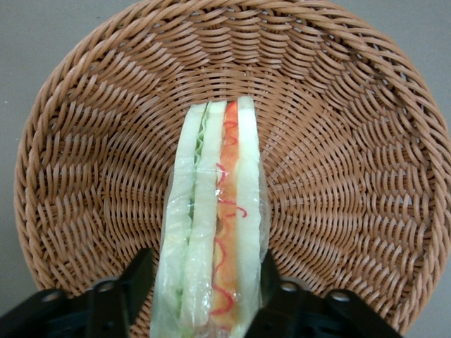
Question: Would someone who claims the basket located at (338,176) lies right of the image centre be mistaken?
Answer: No

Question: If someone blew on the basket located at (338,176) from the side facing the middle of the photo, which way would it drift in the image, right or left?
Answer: Right

